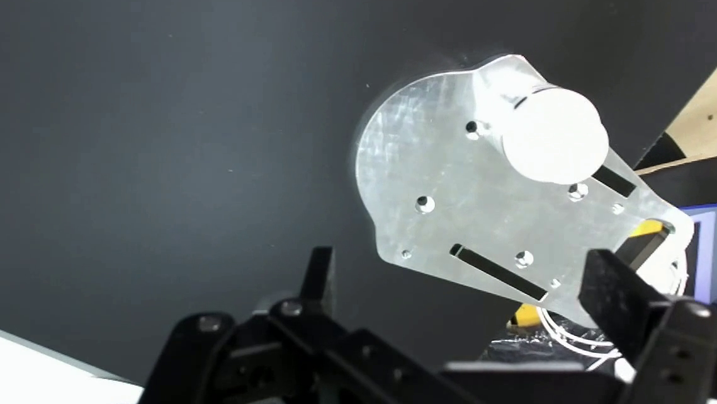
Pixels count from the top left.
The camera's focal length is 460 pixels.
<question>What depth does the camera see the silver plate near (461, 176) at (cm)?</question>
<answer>35.9cm</answer>
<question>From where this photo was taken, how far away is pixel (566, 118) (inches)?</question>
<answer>10.2in</answer>
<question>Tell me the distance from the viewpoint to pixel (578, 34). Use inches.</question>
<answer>13.3in</answer>
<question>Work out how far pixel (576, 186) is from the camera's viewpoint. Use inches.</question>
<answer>14.5in</answer>
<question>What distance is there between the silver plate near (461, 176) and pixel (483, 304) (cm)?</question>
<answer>13.7cm</answer>
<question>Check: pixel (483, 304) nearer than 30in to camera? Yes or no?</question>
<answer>Yes</answer>
